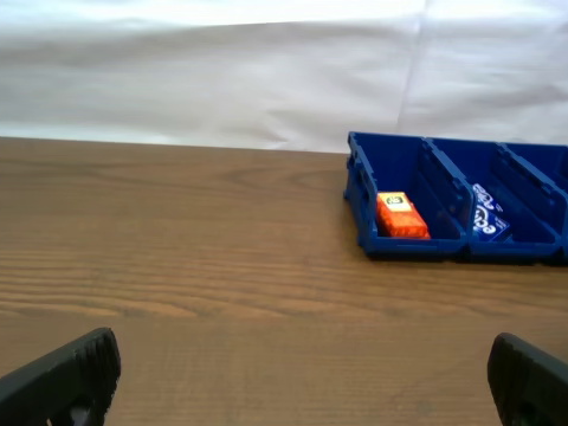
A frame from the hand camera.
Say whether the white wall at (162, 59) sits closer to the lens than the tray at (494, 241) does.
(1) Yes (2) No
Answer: (2) No
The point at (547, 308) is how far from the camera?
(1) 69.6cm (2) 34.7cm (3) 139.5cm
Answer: (2) 34.7cm
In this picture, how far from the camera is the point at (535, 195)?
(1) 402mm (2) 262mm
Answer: (1) 402mm
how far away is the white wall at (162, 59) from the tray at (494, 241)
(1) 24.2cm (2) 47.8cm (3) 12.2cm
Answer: (2) 47.8cm
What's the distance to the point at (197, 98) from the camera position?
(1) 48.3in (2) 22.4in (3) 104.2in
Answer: (2) 22.4in
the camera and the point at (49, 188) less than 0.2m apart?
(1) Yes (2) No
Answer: (2) No
